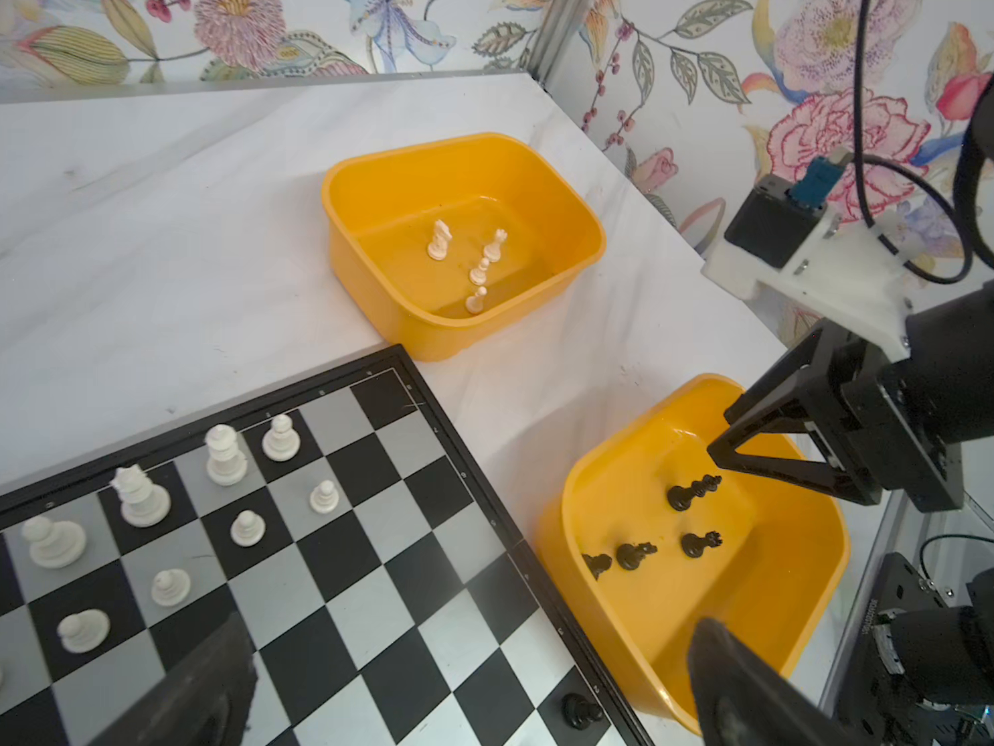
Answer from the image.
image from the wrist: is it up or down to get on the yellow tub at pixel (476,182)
up
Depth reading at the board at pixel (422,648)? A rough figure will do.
248 mm
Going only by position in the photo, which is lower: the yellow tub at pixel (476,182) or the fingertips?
the fingertips
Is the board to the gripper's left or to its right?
left
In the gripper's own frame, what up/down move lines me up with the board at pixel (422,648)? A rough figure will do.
142 mm down
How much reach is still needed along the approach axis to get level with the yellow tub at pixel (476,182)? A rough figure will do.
444 mm
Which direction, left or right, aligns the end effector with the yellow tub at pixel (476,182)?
right
